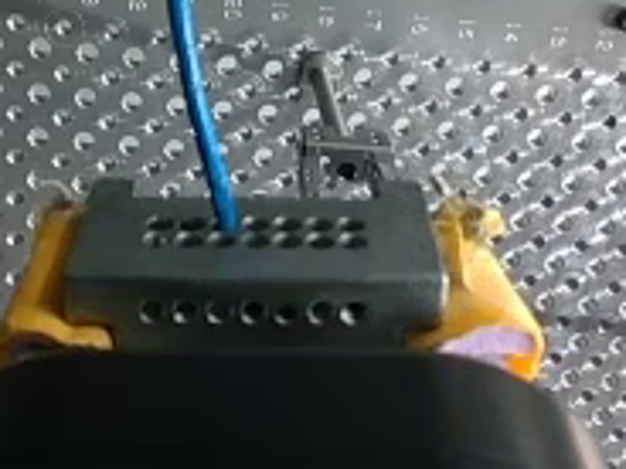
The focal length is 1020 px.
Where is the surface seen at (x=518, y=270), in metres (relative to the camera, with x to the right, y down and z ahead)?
(0.101, 0.017, 0.509)

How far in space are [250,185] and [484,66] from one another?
121mm

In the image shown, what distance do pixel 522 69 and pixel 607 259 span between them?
0.107 metres

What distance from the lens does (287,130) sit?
1.551 feet

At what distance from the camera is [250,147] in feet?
1.560

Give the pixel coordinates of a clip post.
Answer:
(335, 144)

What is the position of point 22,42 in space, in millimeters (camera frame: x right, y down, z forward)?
(-130, -86, 448)

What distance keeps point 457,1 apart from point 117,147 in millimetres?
168

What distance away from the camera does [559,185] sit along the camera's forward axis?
491 millimetres

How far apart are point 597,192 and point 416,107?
0.097 m

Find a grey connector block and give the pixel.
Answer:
(246, 290)

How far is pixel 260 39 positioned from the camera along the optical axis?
45.4 centimetres

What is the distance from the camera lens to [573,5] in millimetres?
455

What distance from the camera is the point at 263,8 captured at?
17.67 inches

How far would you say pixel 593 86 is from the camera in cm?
47.2

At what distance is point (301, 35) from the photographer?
1.491 ft
